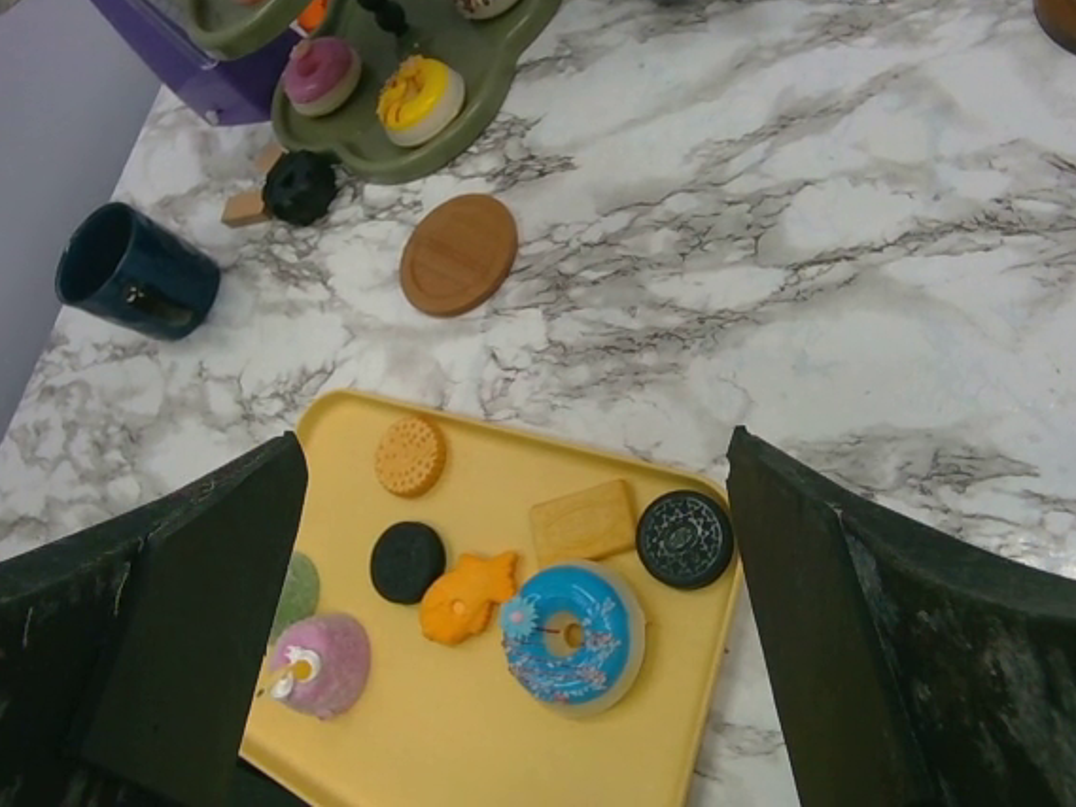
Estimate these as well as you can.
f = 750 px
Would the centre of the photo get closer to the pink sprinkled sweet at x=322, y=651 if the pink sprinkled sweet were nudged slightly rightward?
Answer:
yes
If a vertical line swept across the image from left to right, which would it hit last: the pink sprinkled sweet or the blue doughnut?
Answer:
the blue doughnut
